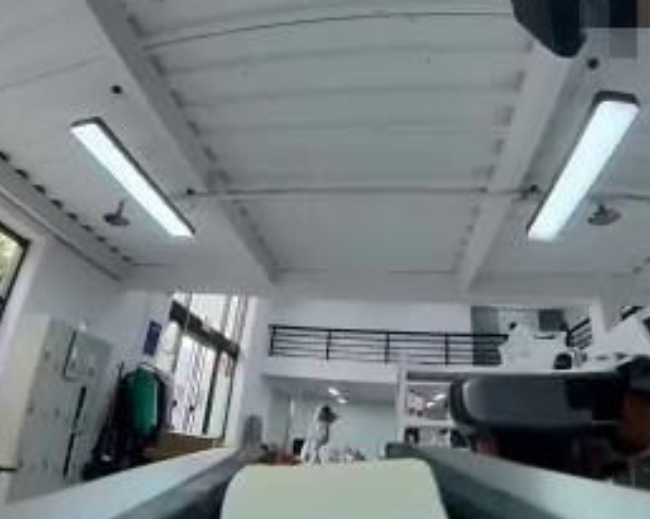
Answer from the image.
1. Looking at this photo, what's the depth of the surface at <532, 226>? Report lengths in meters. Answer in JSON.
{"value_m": 2.24}
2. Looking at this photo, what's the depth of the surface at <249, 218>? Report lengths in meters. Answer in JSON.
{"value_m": 3.14}
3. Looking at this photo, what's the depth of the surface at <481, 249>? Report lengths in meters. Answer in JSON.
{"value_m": 2.91}
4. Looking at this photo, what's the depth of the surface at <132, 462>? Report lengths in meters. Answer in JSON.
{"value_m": 3.62}
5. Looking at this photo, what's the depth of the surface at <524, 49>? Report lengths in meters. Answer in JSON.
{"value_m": 1.54}
